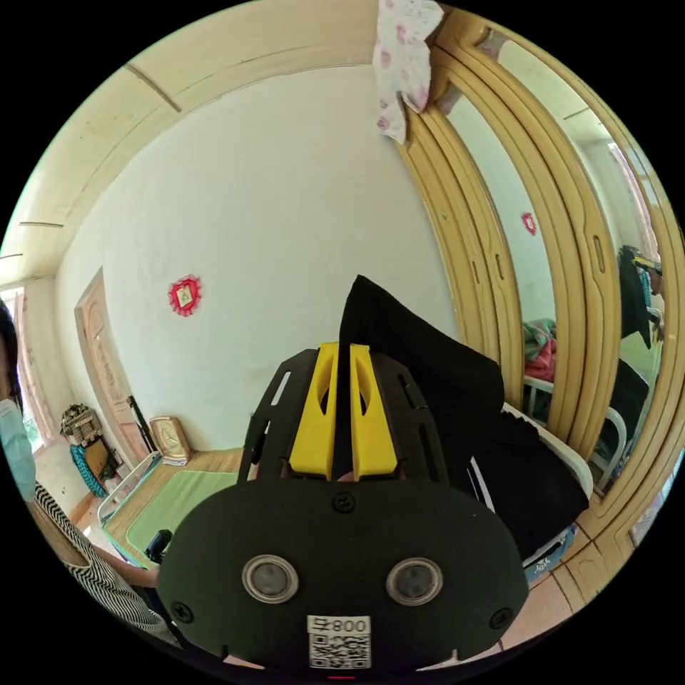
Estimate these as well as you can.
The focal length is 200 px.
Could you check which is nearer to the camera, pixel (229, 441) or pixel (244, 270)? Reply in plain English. Pixel (244, 270) is the nearer one.
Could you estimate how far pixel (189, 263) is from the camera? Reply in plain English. 84.2 centimetres from the camera.
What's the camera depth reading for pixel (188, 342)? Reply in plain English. I'd say 94.8 centimetres.
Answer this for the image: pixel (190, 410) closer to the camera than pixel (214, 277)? No
